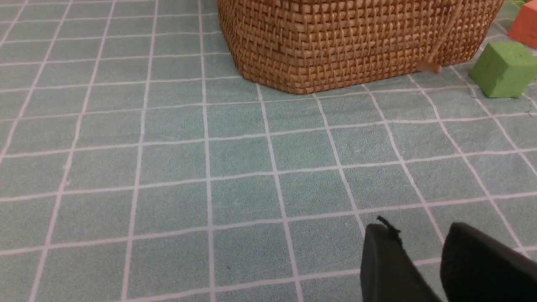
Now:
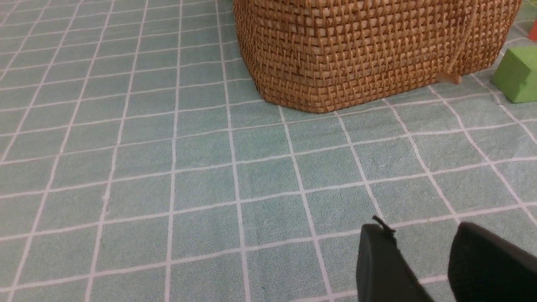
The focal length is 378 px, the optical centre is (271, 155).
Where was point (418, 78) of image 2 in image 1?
[398, 66]
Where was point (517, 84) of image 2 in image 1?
[493, 78]
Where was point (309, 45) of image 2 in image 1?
[292, 22]
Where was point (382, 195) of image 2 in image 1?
[355, 181]
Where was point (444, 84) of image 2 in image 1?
[423, 74]
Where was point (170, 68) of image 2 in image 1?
[144, 36]
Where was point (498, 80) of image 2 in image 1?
[475, 74]
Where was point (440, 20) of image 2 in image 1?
[426, 8]
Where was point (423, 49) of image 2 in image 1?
[407, 37]
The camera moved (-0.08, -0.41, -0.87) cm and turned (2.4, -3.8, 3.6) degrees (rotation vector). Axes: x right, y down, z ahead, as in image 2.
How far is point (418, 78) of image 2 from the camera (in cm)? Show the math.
In image 1: (398, 66)
Lens distortion: small
With the camera's turn undone = (398, 66) rotated by (-2.4, 3.8, -3.6) degrees = (420, 72)
Parallax in y = 72 − 78 = -6 px, too small to triangulate
Estimated depth ≈ 35.3 cm
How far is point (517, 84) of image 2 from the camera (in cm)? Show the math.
In image 1: (493, 78)
Lens distortion: small
With the camera's turn undone = (493, 78) rotated by (-2.4, 3.8, -3.6) degrees = (521, 76)
Parallax in y = 76 − 84 = -8 px, too small to triangulate
Estimated depth ≈ 33.1 cm
